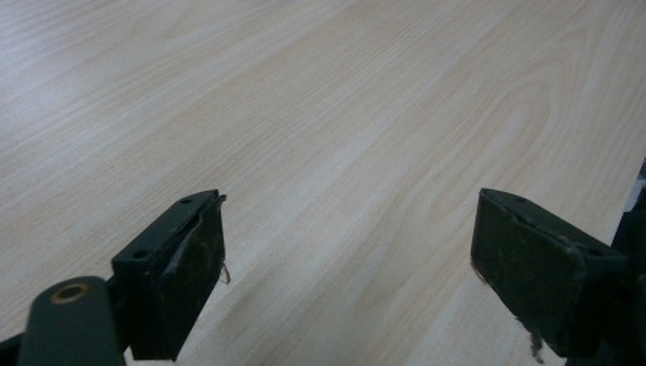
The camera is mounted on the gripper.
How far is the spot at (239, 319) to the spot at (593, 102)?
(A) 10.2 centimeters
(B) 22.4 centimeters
(B)
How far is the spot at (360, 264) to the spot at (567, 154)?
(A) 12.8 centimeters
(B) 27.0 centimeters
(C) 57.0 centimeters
(A)
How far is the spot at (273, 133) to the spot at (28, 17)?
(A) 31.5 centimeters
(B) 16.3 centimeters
(B)
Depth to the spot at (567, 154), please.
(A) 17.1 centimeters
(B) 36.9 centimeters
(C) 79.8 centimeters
(A)
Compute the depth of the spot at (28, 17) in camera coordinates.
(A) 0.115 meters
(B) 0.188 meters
(B)
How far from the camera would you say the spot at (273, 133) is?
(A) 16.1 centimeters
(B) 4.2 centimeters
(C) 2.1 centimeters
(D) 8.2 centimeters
(A)
